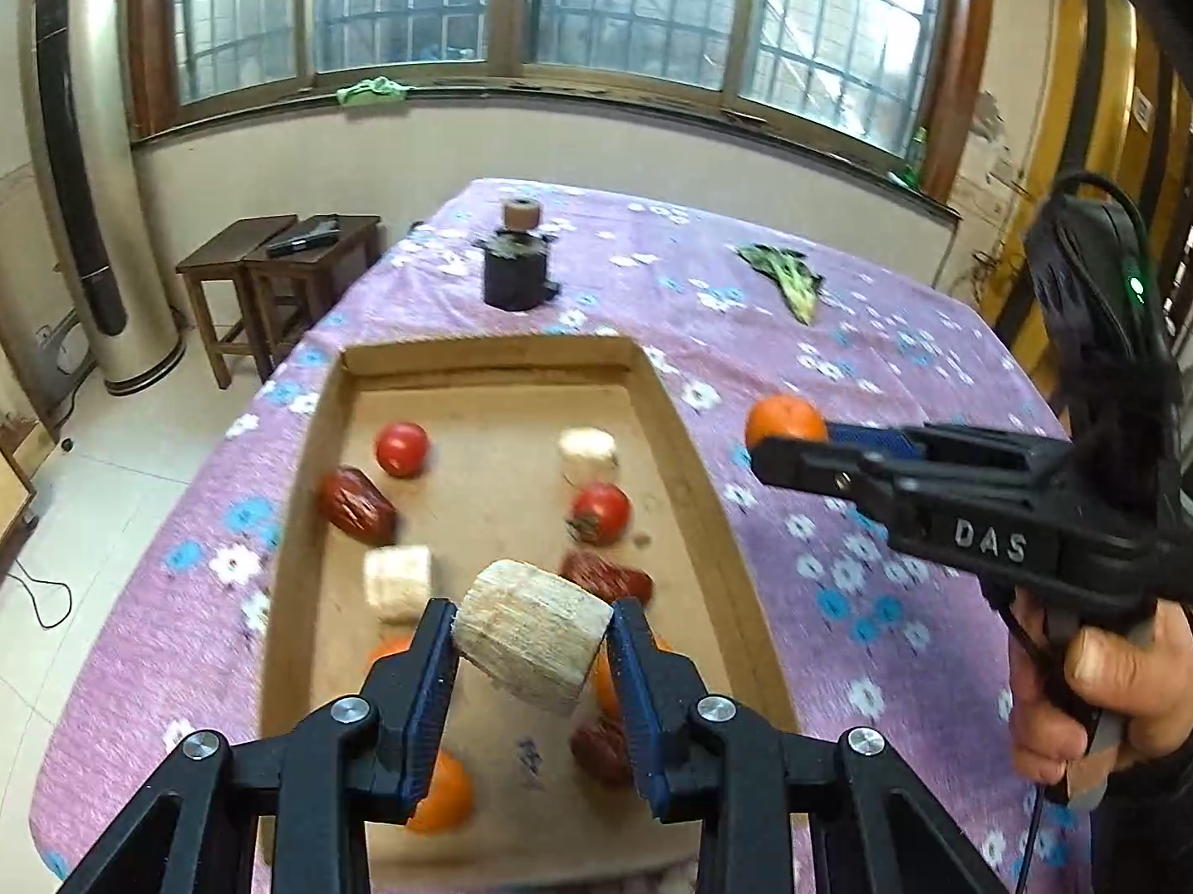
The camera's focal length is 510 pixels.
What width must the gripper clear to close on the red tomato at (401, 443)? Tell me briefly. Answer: Around 3.0cm across.
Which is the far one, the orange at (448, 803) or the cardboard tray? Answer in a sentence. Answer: The cardboard tray is the more distant one.
